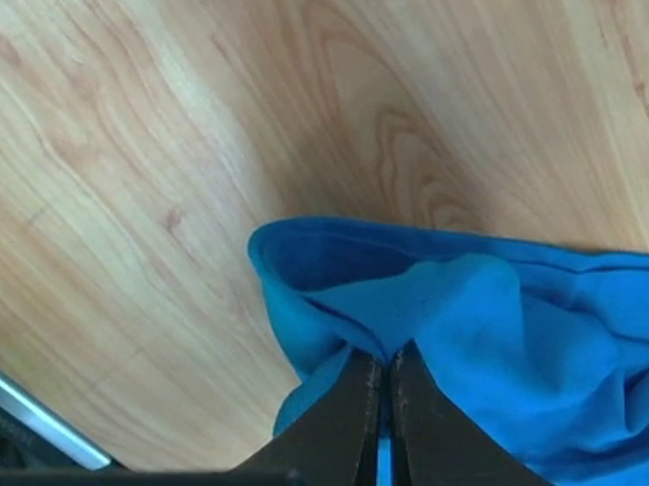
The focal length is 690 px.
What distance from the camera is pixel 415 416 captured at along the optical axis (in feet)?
0.311

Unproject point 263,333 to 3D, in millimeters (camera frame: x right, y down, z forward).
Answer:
(-23, 35, 267)

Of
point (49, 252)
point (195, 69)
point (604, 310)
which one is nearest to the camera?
point (195, 69)

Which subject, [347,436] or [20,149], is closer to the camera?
[347,436]

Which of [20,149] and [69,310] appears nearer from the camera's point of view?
[20,149]

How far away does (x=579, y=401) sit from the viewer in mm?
283

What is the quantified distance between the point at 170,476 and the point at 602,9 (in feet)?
0.734

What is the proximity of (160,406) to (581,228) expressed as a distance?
0.599ft

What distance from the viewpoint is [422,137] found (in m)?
0.231

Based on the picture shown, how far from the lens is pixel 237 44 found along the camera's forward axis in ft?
0.680

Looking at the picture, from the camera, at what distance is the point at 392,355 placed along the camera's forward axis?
5.09 inches

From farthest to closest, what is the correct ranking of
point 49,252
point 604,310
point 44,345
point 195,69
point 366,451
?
point 604,310, point 44,345, point 49,252, point 195,69, point 366,451

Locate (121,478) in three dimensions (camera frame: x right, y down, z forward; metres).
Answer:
(-0.010, 0.011, 0.034)

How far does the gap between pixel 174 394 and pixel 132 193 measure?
9.0 centimetres

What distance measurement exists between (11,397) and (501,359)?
18.3 centimetres

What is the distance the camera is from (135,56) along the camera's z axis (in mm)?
206

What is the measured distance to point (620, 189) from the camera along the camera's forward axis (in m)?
0.253

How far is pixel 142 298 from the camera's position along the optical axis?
0.825 ft

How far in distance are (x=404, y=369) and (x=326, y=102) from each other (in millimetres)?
123

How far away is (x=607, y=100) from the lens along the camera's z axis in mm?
233

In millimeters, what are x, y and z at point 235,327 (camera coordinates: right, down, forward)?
(-33, 32, 264)

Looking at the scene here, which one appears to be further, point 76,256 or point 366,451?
point 76,256
